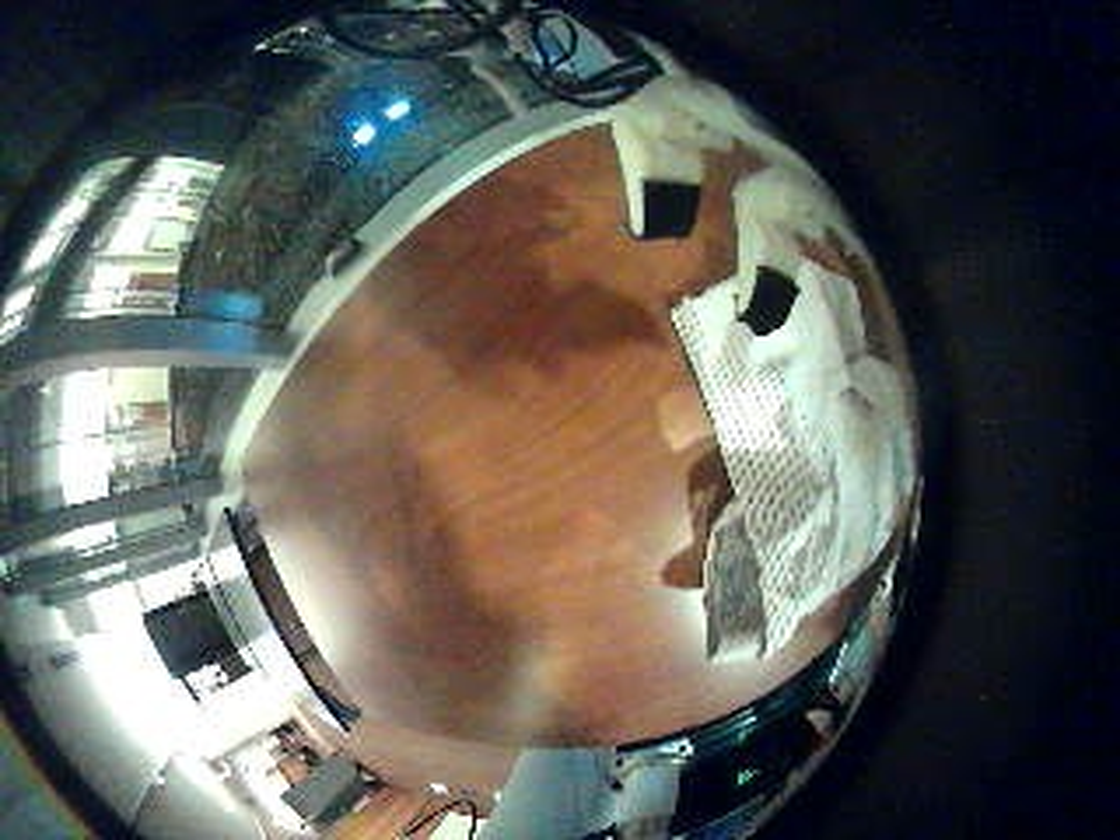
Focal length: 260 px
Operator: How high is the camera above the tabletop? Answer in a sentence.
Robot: The lens's height over the tabletop is 18.9 cm.
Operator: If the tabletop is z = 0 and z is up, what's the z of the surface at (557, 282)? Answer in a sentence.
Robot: Measured up from the tabletop, the surface at (557, 282) is at 0.0 cm.
